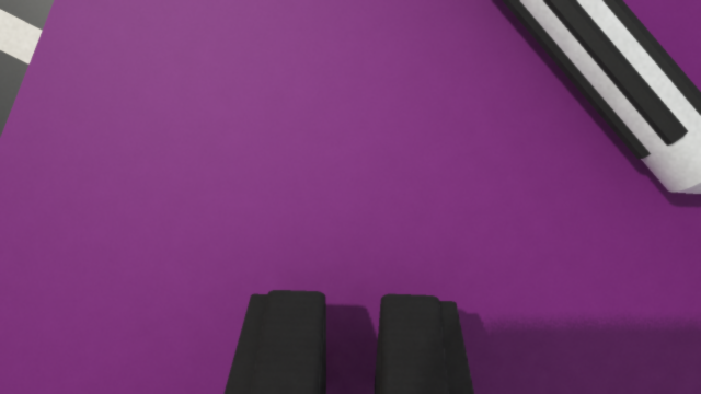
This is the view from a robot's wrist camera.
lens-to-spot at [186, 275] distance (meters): 0.11
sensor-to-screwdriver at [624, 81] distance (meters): 0.09
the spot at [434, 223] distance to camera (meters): 0.10
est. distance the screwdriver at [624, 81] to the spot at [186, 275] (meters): 0.07
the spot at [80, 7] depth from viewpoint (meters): 0.10
